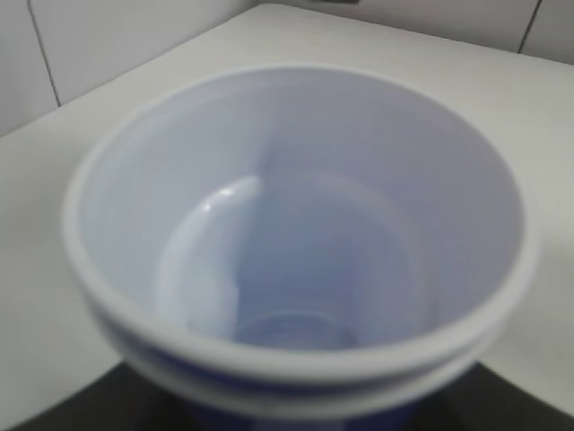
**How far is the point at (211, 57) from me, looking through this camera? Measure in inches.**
~19.6 inches

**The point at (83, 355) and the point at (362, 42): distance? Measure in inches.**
~19.1 inches

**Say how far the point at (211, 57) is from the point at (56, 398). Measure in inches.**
~15.3 inches

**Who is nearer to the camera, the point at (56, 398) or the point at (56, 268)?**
the point at (56, 398)

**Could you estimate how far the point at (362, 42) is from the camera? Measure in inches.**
~22.2 inches

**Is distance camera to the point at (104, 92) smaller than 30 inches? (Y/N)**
Y

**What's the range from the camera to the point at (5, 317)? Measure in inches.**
~9.1 inches

